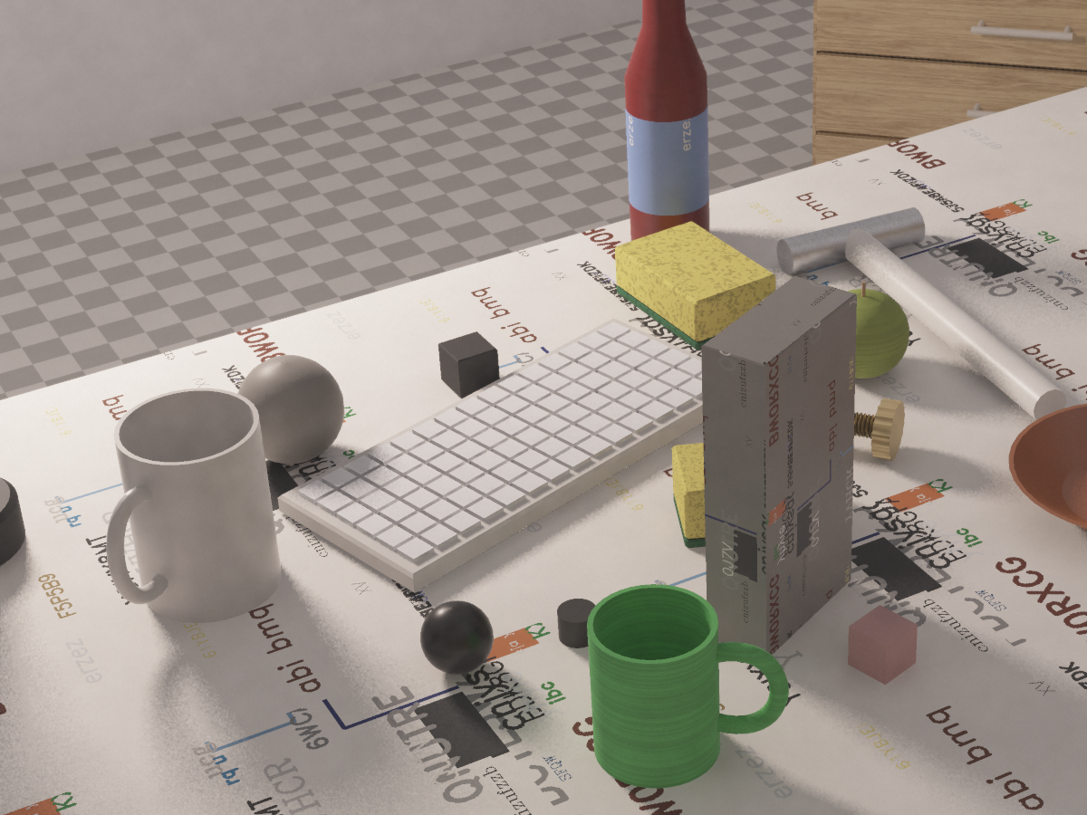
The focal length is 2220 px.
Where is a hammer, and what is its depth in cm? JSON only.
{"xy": [920, 299], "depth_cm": 154.3}
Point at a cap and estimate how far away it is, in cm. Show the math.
Location: (574, 622)
Edges: (568, 645), (578, 598)
Apparent size = √((578 - 568)² + (645 - 598)²) = 48 px
Actual size ≈ 2.8 cm
Depth = focal length × actual size / apparent size = 2220 × 2.8 / 48 = 129.5 cm
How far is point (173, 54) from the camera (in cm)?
378.7
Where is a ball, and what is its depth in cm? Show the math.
Location: (456, 637)
Edges: (456, 600), (456, 674)
Apparent size = 674 - 600 = 74 px
Actual size ≈ 4.1 cm
Depth = focal length × actual size / apparent size = 2220 × 4.1 / 74 = 123.0 cm
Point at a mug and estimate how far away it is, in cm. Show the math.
Location: (668, 697)
Edges: (590, 689), (786, 678)
Apparent size = √((786 - 590)² + (689 - 678)²) = 196 px
Actual size ≈ 10.1 cm
Depth = focal length × actual size / apparent size = 2220 × 10.1 / 196 = 114.4 cm
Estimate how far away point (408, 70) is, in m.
4.006
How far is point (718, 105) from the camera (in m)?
3.823
